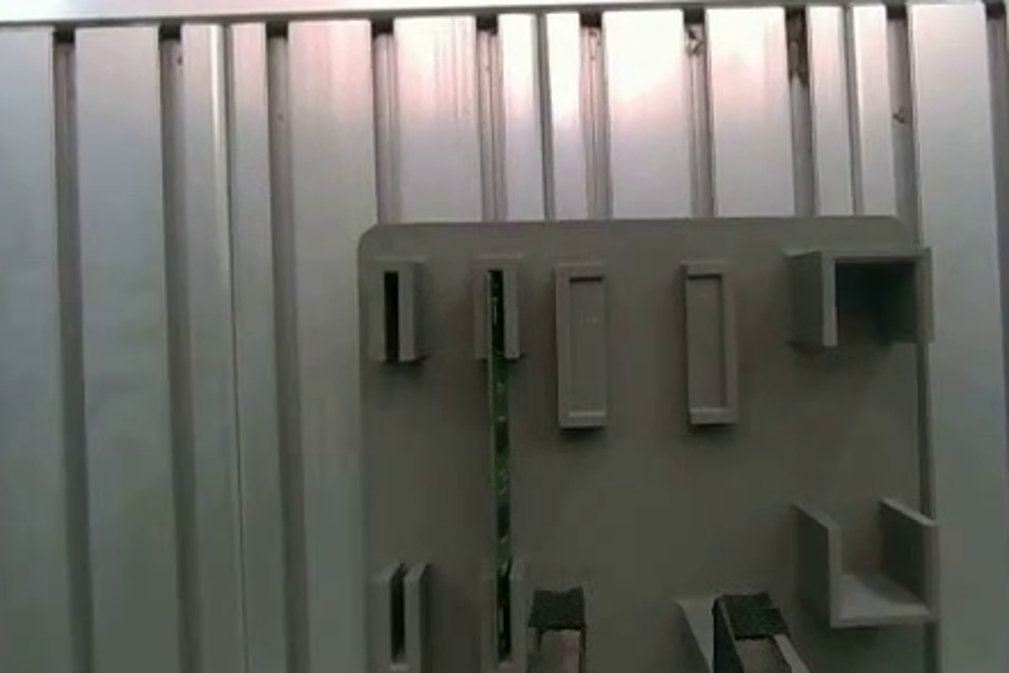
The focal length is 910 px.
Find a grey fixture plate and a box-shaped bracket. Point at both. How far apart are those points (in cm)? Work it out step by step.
Grey fixture plate: pixel (705, 429), depth ≈ 33.7 cm
Box-shaped bracket: pixel (900, 591), depth ≈ 31.6 cm
Difference in the image plane ≈ 8.5 cm
Depth difference = 33.7 − 31.6 = 2.1 cm
Total distance = √(difference in the image plane² + depth difference²) = √(8.5² + 2.1²) = 8.8 cm
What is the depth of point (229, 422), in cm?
33.7
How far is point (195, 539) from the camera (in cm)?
33.5
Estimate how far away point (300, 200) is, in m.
0.34
